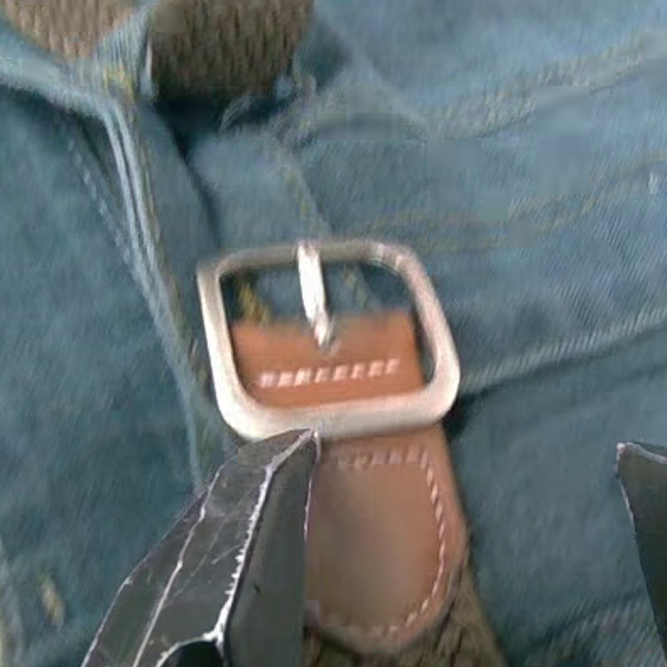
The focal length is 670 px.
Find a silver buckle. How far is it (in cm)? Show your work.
Location: (395, 412)
Opposite edges: (210, 357), (445, 323)
Apparent size = √((445 - 210)² + (357 - 323)²) = 237 px
Physical size ≈ 4.2 cm
Distance from the camera = focal length × physical size / apparent size = 670 × 4.2 / 237 = 11.9 cm
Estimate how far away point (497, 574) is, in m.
0.107
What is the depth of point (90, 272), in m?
0.120
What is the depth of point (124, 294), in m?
0.118
